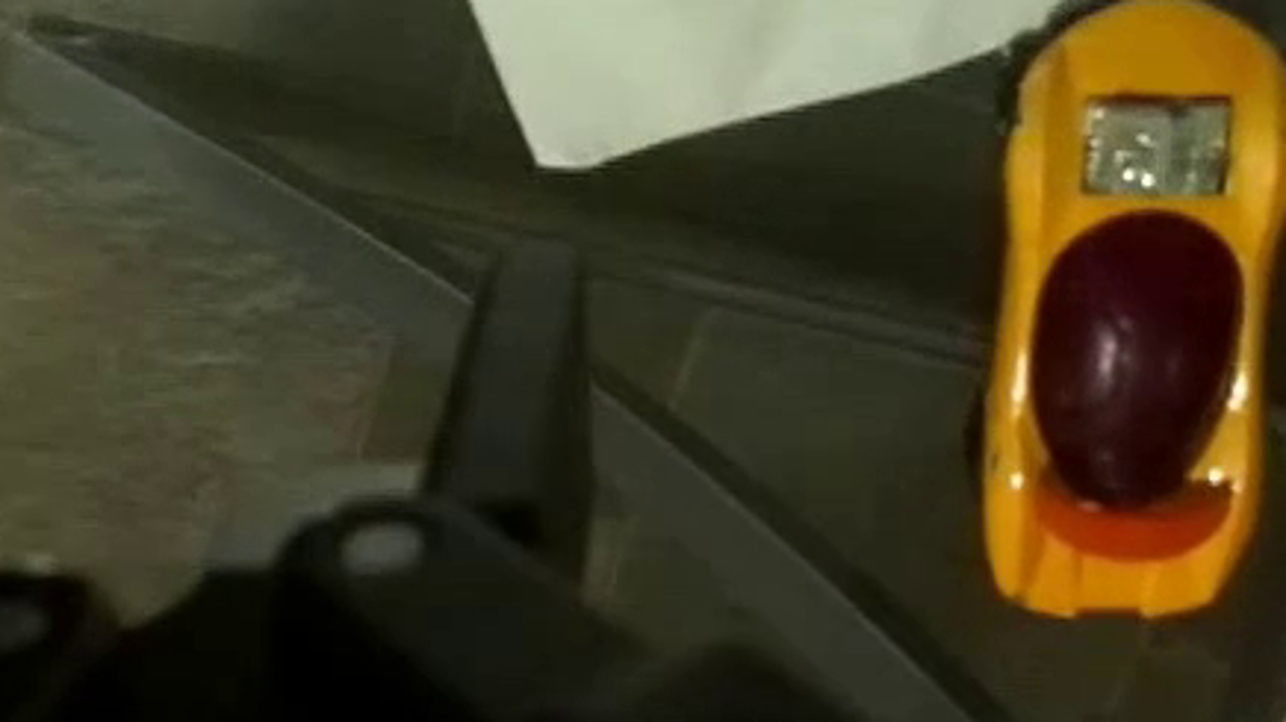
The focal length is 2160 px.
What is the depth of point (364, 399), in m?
0.265
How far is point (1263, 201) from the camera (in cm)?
22.1
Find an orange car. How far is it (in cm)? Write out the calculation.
Position in the image: (1142, 302)
Endpoints: (1002, 296), (1263, 317)
Span in pixels = √((1263 − 1002)² + (317 − 296)²) = 262 px
Actual span ≈ 2.7 cm
Distance = focal length × actual span ÷ span in pixels = 2160 × 2.7 ÷ 262 = 22.3 cm
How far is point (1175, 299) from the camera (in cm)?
22.3
